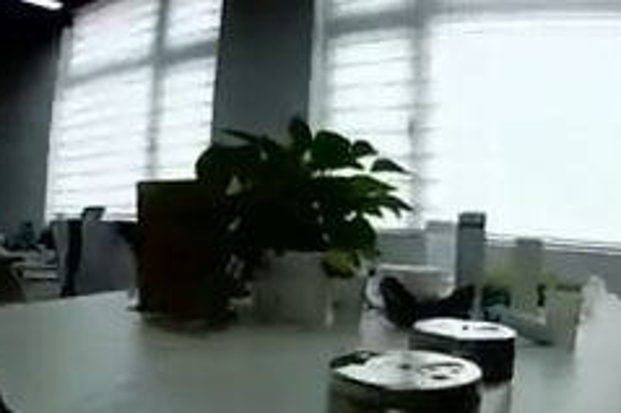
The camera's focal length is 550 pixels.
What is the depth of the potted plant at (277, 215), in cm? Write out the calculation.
Actual span ≈ 31.0 cm
Edge pixels: (234, 273), (340, 135)
Span in the image = √((340 − 234)² + (273 − 135)²) = 174 px
Distance from the camera = focal length × actual span ÷ span in the image = 550 × 31.0 ÷ 174 = 98.0 cm
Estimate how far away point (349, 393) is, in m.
0.174
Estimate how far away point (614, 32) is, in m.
1.995
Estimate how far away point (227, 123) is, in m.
2.924
